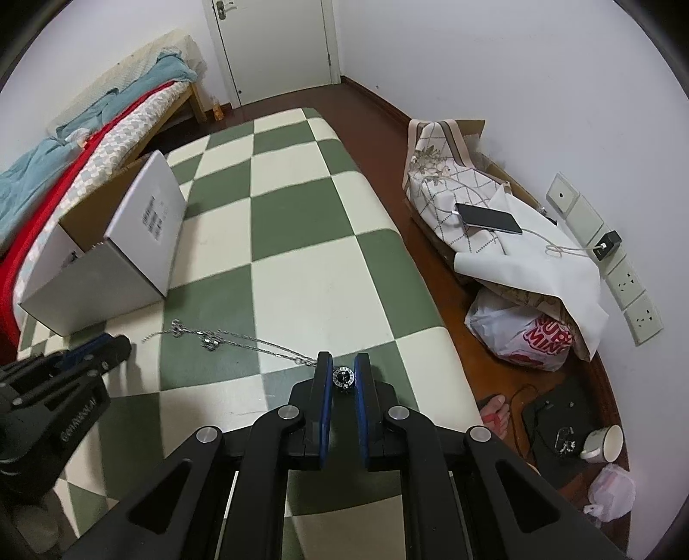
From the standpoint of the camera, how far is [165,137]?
1.579 m

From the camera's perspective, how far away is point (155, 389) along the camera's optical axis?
0.425 ft

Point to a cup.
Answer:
[603, 444]

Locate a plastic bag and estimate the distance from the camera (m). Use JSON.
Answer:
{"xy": [521, 340], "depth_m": 0.426}

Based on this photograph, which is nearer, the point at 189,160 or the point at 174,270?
the point at 174,270

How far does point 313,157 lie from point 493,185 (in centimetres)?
55.3

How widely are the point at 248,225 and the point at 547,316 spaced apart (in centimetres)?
49.1

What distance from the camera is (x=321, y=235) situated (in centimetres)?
18.1

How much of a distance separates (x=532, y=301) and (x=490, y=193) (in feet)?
1.030

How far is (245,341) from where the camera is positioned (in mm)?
144

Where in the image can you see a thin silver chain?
(215, 338)

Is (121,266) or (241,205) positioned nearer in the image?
(121,266)

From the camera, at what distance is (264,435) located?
0.061 m

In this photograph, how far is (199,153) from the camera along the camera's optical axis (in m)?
0.290

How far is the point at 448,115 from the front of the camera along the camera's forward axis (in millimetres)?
767

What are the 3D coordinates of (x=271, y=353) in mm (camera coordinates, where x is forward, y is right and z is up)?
(139, -39, -33)

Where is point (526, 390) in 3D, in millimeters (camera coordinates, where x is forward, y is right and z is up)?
(477, 425, -227)

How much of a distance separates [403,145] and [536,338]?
1.002m

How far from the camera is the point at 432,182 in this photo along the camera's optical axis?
552 millimetres

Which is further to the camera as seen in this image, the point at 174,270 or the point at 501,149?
the point at 501,149
